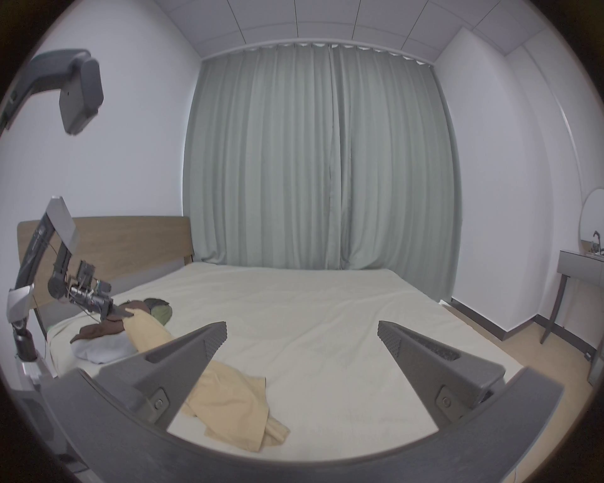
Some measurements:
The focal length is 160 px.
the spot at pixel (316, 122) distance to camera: 128.2cm.
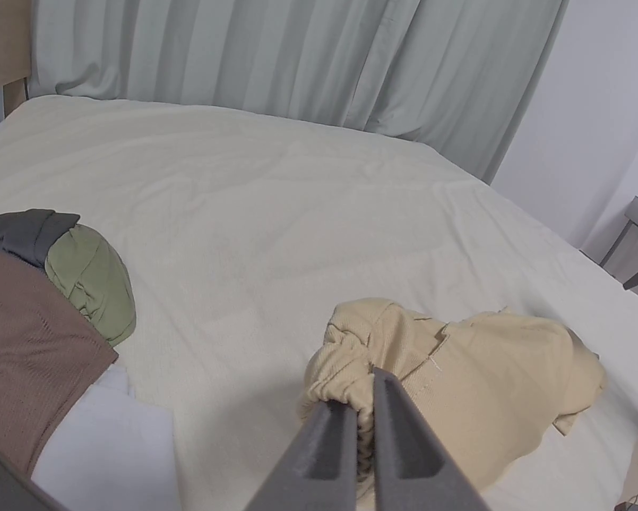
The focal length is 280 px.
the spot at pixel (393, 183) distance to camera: 75.0cm.
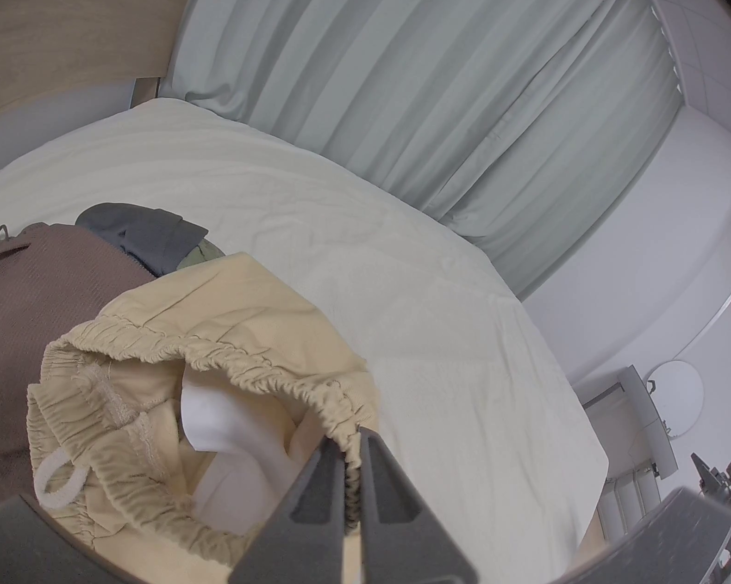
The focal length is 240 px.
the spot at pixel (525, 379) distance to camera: 54.3cm.
